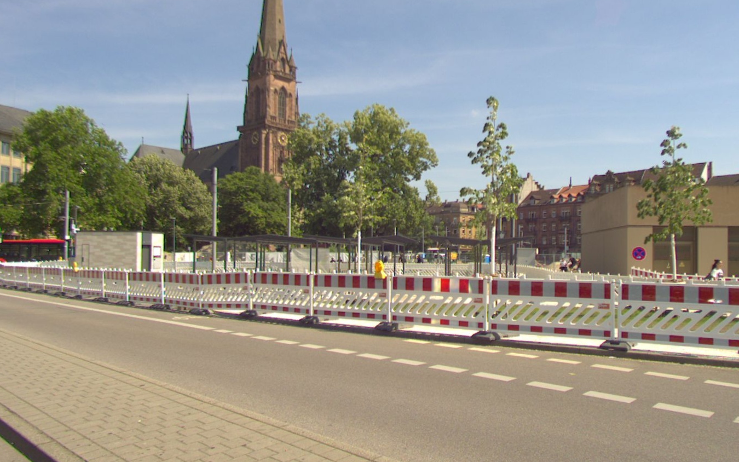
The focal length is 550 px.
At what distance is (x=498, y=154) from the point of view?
15.3 metres

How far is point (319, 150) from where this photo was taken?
73.3 meters

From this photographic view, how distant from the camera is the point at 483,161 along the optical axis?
1488 centimetres

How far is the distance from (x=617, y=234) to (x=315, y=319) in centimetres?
1611

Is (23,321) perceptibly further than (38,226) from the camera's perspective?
No

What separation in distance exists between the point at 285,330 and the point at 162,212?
75.0 meters

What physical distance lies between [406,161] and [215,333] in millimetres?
56923

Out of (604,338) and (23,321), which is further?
(23,321)

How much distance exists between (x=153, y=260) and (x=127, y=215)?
4973 cm

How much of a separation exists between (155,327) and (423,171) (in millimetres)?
59299

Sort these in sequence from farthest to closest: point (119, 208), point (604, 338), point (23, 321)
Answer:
point (119, 208) → point (23, 321) → point (604, 338)

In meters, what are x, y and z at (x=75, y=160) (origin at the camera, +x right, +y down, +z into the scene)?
(-37.50, -8.78, 72.11)

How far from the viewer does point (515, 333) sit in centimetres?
939

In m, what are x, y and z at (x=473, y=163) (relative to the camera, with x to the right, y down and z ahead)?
(2.93, -1.83, 15.11)

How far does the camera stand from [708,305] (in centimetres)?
808

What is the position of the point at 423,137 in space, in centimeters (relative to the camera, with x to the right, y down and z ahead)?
(711, -1184, 7125)

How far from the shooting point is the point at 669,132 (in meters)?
16.3

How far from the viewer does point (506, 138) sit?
48.4 feet

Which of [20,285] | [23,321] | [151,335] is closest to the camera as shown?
[151,335]

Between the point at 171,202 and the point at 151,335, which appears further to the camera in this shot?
the point at 171,202

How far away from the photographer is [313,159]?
72105 millimetres

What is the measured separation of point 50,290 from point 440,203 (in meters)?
52.6

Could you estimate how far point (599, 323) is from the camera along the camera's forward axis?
1436cm
